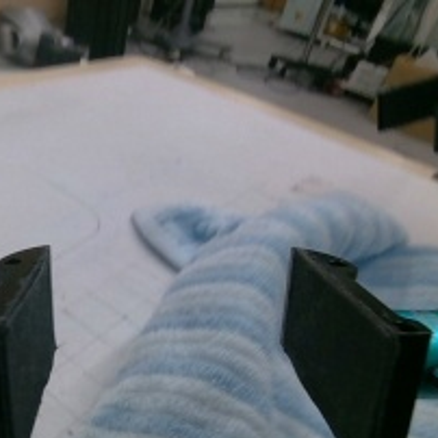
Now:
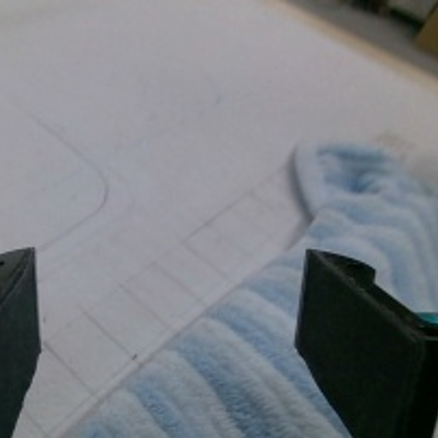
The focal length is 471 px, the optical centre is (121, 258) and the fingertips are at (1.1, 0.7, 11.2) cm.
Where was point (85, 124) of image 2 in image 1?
[81, 182]
